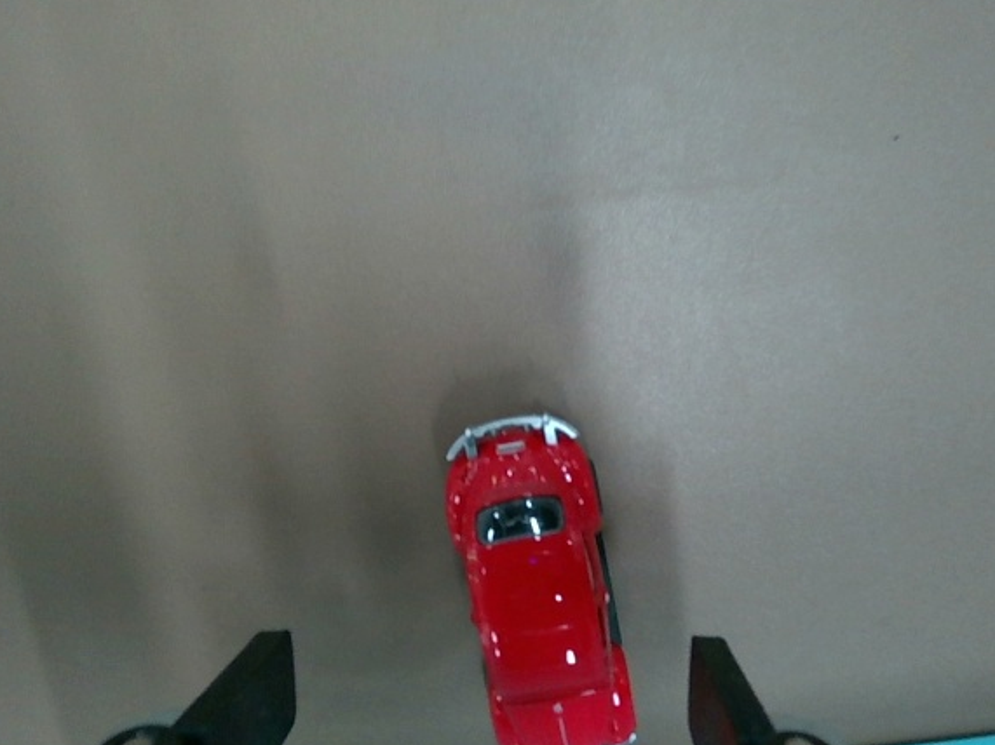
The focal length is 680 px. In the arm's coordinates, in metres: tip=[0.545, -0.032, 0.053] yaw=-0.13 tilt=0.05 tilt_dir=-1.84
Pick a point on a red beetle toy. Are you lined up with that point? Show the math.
Red beetle toy: at (539, 589)
Going straight down, the gripper lands at: (503, 610)
Error right in the image ≈ 0.010 m
Error up in the image ≈ 0.006 m
Image right, in the arm's axes = (cos(yaw), sin(yaw)) = (cos(-0.13), sin(-0.13)) = (0.992, -0.130)
Image up, in the arm's axes = (-sin(yaw), cos(yaw)) = (0.130, 0.992)
Move = error right × image right + error up × image up = 0.010 × (0.992, -0.130) + 0.006 × (0.130, 0.992) = (0.011, 0.005) m
New position = tip + move = (0.545, -0.032) + (0.011, 0.005) = (0.556, -0.027) m
Distance to move = √(0.011² + 0.005²) = 0.012 m
Lined up (within 0.02 m)? 0.012 < 0.02, so yes
